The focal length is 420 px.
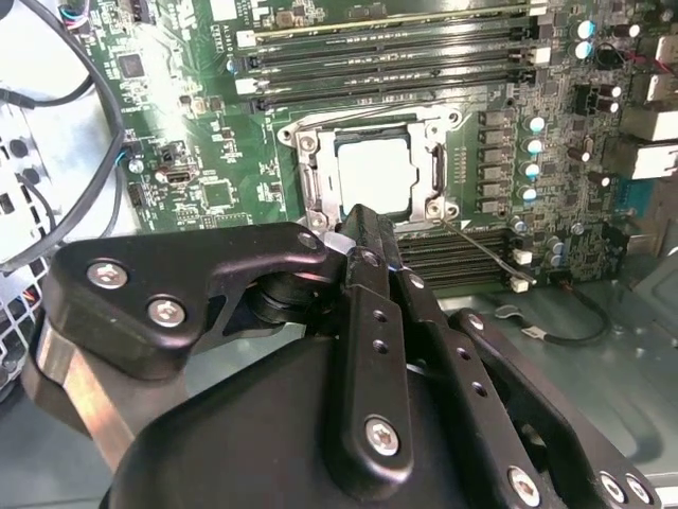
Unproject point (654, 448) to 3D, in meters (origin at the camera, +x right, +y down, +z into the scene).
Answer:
(0.137, 0.084, 0.179)

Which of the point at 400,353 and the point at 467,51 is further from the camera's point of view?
the point at 467,51

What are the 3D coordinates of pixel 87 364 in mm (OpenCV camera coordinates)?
(-40, 18, 67)

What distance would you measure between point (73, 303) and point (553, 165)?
0.856 ft

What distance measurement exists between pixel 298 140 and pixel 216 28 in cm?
6.9

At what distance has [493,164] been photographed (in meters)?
0.249

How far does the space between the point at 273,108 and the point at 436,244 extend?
130mm

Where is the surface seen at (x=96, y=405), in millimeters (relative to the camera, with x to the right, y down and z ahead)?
(-38, 24, 66)

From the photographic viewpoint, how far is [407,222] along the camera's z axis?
0.847 ft

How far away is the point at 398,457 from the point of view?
61 millimetres

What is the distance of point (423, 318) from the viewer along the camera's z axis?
108 millimetres

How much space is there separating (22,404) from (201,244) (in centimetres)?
23.2

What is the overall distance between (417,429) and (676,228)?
0.241 meters

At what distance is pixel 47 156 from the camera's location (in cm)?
25.1

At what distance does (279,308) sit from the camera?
0.361 feet

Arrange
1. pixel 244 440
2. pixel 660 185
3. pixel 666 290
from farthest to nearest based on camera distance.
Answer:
pixel 660 185, pixel 666 290, pixel 244 440

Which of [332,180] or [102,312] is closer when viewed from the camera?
[102,312]

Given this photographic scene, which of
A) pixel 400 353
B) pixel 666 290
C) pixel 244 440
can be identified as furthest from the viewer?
pixel 666 290

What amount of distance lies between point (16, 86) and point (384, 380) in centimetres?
26.8

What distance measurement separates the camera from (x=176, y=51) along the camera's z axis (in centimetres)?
21.7

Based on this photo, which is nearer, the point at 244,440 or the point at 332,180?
the point at 244,440

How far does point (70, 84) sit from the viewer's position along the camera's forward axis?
23.2cm

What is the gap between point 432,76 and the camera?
22.6 centimetres
